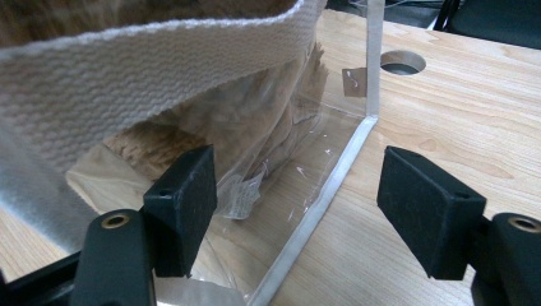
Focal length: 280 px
Quick check: how far is the surface at column 324, row 129 from the surface at column 397, row 36, in mm? Format: JSON Answer: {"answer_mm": 186}
closer to camera: the surface at column 308, row 221 or the surface at column 324, row 129? Format: JSON Answer: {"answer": "surface at column 308, row 221"}
The surface at column 68, row 245 is how far from the camera, in mm? Format: JSON Answer: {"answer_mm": 68}
